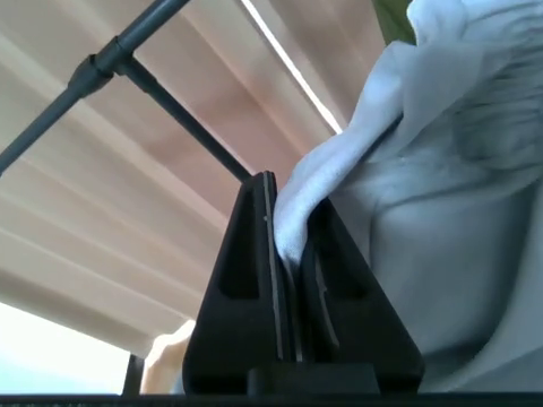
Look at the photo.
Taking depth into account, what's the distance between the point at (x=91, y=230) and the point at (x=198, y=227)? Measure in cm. Approx. 30.9 cm
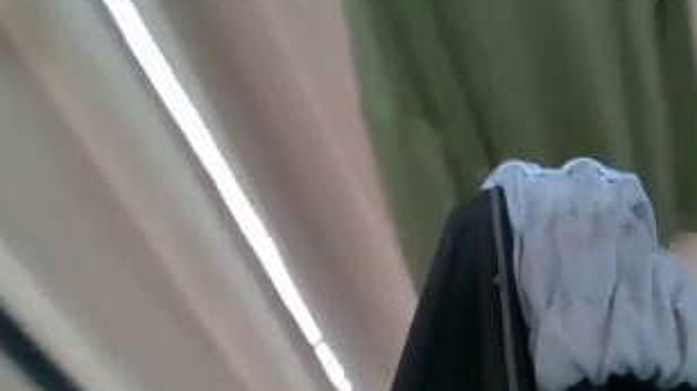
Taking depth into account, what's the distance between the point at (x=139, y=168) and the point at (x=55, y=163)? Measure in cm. Approx. 7.8 cm
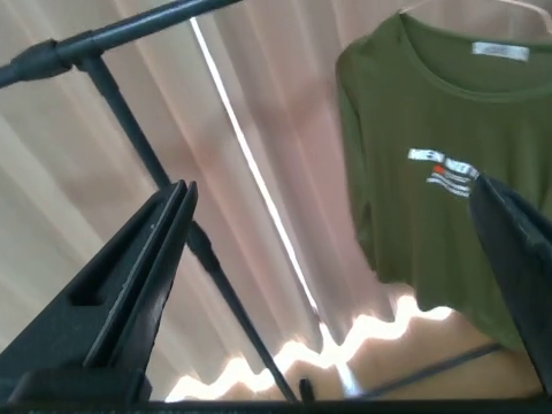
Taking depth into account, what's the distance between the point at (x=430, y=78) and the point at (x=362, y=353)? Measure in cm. Approx. 94.5 cm
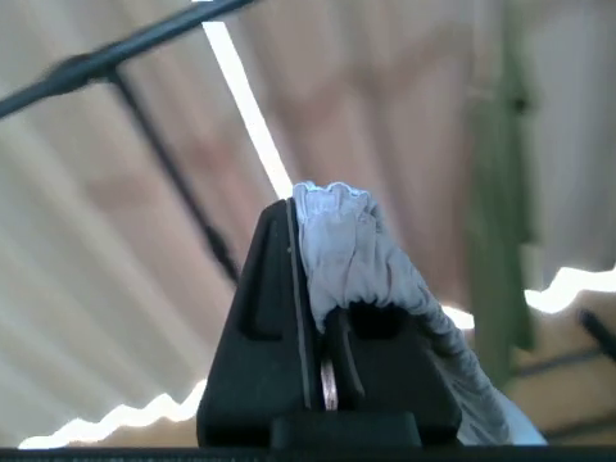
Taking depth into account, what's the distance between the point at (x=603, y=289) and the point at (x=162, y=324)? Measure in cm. Approx. 123.5 cm
